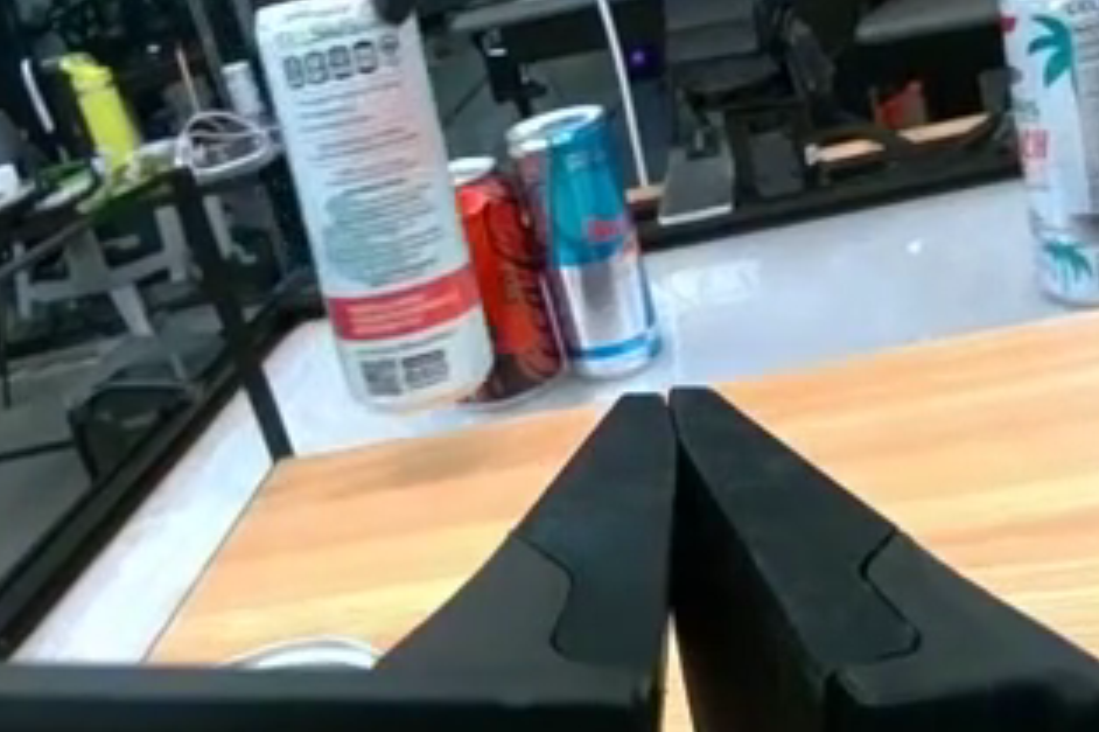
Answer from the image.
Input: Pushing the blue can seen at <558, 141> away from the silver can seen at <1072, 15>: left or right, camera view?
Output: Left
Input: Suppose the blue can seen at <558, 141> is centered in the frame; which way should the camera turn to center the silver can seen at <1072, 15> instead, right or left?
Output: Right
